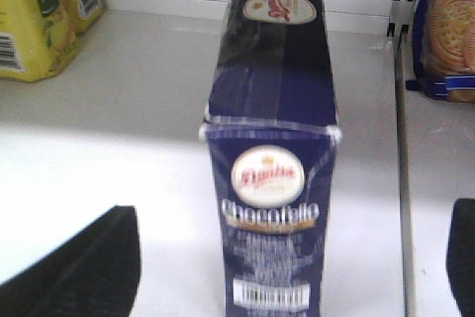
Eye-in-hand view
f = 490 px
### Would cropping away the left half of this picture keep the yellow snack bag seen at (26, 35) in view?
No

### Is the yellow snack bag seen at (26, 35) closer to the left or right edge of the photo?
Left

